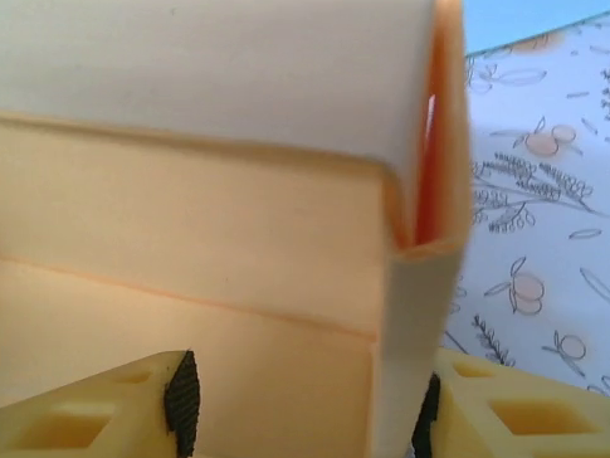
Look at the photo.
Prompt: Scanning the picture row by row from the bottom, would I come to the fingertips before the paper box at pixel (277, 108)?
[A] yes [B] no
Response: A

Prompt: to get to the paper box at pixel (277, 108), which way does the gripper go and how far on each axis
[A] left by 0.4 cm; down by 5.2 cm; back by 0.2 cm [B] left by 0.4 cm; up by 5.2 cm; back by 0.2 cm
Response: B

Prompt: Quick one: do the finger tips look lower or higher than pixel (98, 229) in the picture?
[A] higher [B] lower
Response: B

